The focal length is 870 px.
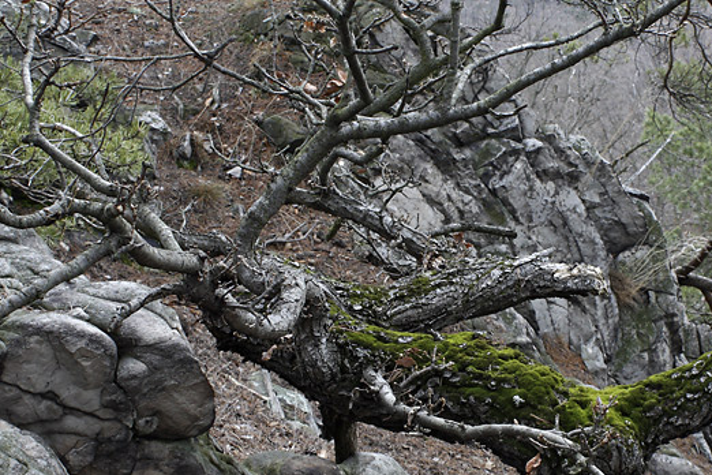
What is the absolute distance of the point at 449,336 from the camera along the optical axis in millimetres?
4247

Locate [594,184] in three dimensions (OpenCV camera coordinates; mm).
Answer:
(2698, -600, 9710)

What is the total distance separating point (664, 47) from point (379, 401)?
574cm

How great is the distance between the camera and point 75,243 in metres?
7.23

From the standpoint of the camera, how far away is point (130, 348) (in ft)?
12.8

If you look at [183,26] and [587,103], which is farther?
[587,103]

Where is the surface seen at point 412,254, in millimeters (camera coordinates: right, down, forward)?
(349, 106, 5313)

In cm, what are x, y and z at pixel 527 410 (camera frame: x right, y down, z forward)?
(76, 77, 379)

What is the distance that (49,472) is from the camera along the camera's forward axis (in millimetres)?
3294

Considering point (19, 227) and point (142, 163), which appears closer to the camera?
point (19, 227)

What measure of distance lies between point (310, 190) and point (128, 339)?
153cm

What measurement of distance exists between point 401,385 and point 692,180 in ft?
34.7

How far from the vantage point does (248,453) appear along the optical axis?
550cm

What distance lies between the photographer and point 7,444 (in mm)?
3288

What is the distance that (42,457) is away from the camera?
3.34 meters

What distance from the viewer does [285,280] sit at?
4.06 metres

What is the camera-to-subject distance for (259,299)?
13.1 ft

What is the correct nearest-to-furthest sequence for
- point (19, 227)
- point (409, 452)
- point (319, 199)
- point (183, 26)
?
point (19, 227)
point (319, 199)
point (409, 452)
point (183, 26)

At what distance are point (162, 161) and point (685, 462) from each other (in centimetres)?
581

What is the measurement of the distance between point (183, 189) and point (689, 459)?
5.68 m

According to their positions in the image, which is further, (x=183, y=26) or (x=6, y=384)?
(x=183, y=26)

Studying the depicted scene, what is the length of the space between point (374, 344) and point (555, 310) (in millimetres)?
5287

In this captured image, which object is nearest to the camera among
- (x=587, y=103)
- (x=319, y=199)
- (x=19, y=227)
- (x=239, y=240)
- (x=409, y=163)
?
(x=19, y=227)
